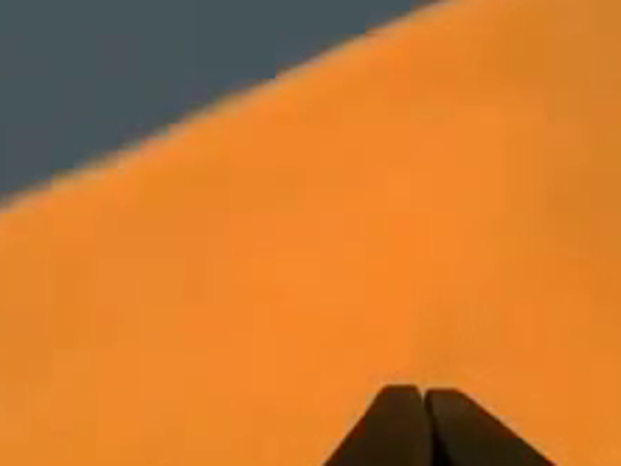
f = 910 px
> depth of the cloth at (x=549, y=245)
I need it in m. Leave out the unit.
0.201
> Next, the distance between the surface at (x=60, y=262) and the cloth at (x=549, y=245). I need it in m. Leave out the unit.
0.116
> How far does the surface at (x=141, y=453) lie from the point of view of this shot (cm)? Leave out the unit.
19.1
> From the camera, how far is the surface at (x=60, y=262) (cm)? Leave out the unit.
22.3
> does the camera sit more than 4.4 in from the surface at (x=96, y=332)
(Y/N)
Y
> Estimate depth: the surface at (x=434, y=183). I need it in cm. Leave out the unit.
21.6
